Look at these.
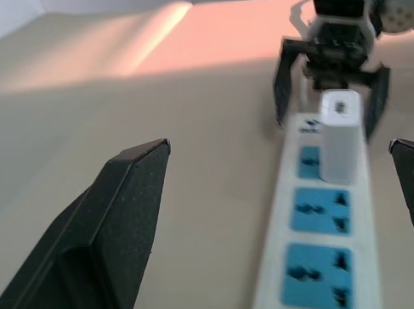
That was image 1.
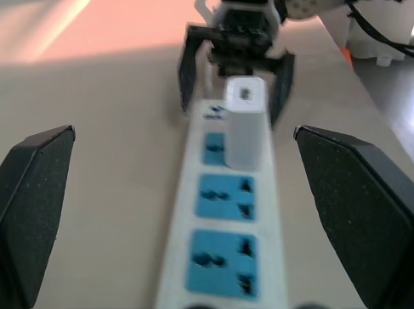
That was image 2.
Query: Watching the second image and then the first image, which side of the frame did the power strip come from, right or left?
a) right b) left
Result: b
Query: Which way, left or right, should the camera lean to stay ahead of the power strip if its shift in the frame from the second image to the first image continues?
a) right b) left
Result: a
